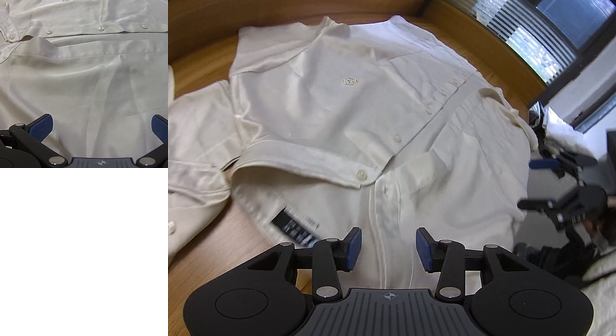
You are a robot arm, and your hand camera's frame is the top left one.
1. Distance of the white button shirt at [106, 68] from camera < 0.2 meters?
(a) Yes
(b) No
(b)
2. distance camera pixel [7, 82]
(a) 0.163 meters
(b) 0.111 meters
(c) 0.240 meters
(c)
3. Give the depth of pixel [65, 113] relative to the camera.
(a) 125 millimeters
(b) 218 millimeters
(b)
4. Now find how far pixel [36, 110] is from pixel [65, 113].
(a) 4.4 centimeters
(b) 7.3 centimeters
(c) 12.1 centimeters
(a)
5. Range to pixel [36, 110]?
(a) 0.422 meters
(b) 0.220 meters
(b)
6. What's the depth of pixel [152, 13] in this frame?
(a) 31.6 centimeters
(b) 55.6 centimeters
(a)
